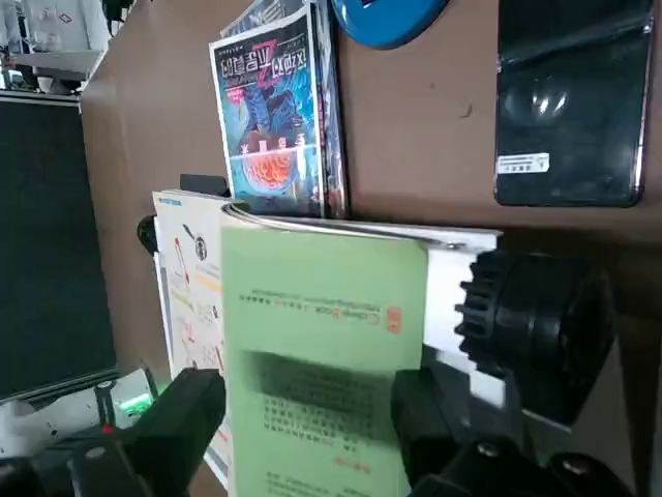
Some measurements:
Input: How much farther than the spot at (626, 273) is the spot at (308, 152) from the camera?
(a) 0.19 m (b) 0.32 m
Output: a
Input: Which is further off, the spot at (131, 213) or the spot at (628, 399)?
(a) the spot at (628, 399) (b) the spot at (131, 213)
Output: b
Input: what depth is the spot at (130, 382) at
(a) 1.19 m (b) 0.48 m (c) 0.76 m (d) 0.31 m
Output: a
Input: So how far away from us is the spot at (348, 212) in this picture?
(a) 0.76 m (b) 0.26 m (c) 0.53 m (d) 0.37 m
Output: d
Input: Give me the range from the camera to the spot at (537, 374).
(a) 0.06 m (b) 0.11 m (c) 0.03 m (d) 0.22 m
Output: b
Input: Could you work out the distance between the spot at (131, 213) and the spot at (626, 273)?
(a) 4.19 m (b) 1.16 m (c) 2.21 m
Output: b
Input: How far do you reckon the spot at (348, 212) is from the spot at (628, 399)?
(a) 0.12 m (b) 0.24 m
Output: b
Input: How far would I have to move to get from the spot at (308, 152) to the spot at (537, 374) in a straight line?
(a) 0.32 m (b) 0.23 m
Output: a
